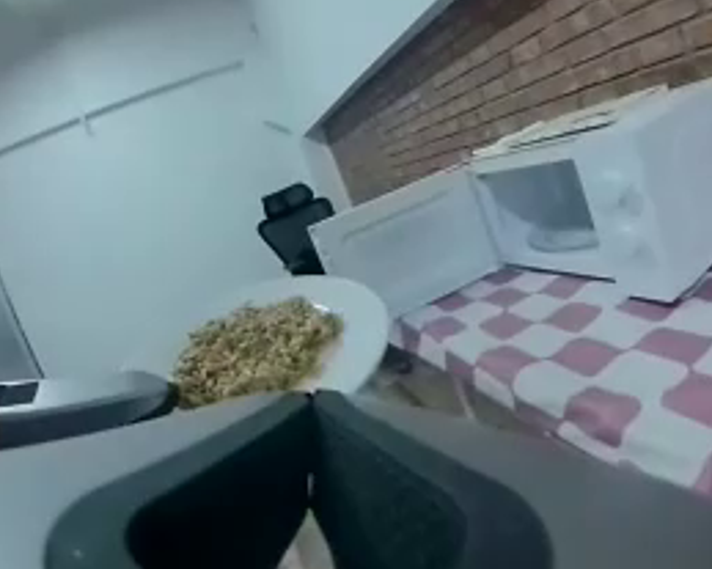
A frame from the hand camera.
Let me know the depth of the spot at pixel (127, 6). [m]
2.30 meters
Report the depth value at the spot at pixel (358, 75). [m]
1.57 meters
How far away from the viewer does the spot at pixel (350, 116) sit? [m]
2.22 meters
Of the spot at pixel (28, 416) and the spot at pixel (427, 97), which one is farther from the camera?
the spot at pixel (427, 97)
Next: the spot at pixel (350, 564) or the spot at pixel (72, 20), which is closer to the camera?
the spot at pixel (350, 564)
